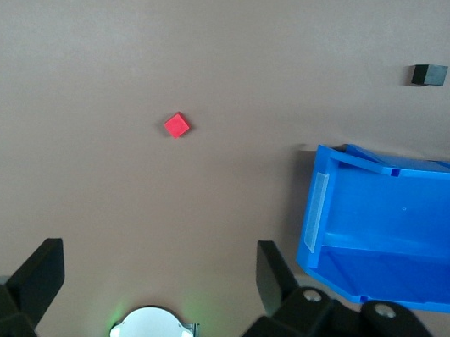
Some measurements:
measured depth of the red cube near (177, 125): 612 mm
width (the red cube near (177, 125)): 40 mm
the black cube near (428, 74) distance to camera: 571 mm
